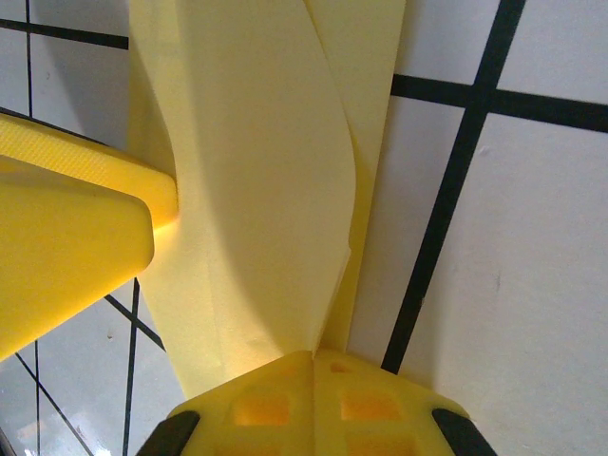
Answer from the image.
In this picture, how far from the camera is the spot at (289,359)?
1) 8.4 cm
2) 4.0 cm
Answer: 1
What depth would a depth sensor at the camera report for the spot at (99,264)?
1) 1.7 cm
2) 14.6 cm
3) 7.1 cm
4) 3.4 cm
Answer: 3
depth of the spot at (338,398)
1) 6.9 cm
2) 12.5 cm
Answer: 1
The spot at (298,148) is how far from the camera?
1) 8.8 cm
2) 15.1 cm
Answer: 1
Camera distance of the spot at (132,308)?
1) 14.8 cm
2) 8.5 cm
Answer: 1
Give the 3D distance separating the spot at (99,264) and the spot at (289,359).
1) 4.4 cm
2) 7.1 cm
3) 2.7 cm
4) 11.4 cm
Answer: 1
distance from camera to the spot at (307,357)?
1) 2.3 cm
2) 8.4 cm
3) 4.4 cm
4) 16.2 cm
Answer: 2
